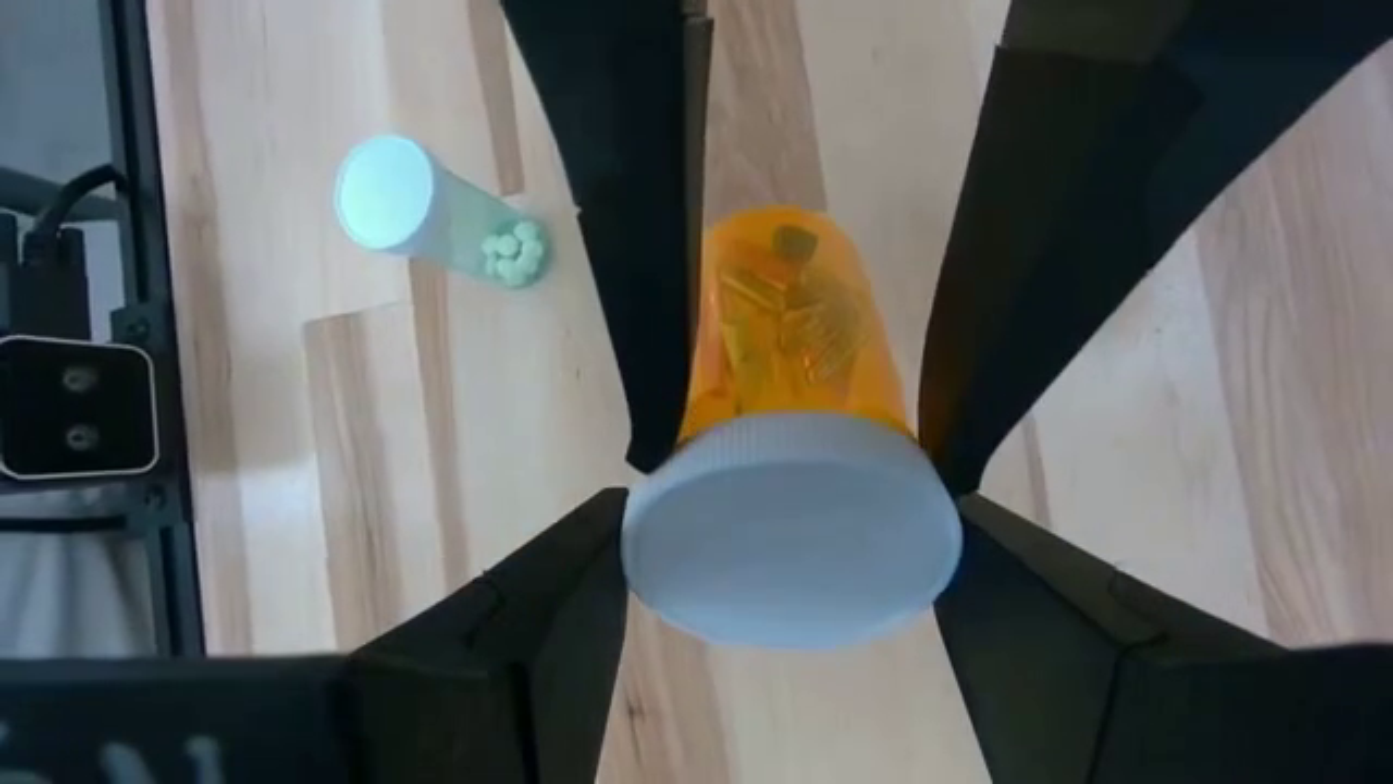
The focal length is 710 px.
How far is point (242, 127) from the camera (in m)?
0.247
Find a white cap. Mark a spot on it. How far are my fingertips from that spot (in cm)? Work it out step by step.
Where the fingertips would meet: pixel (773, 517), depth ≈ 10.9 cm
White cap: pixel (791, 523), depth ≈ 8.9 cm
Ahead = object depth − fingertip depth = 8.9 − 10.9 = -2.0 cm
Right of the fingertips ≈ 0.0 cm
Down from the fingertips ≈ -0.2 cm
Straight-line distance = √(ahead² + right² + down²) = √((-2.0)² + 0.0² + (-0.2)²) = 2.0 cm
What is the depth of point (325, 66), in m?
0.240
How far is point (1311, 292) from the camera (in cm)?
16.8
